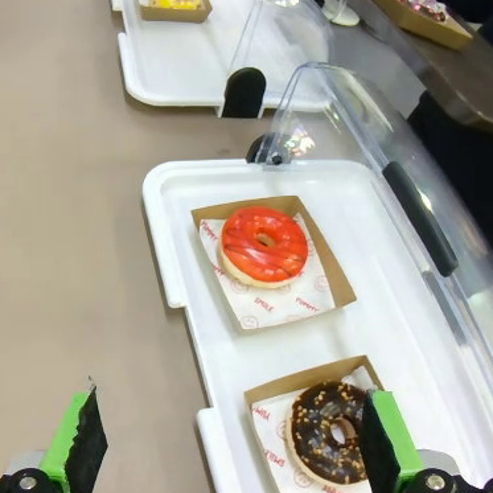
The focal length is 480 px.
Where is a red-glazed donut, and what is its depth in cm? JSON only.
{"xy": [263, 242], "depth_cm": 47.7}
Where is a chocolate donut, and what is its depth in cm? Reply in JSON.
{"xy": [331, 405], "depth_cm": 39.1}
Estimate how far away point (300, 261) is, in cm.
47.1
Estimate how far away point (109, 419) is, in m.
0.380
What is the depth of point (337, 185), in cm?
58.4
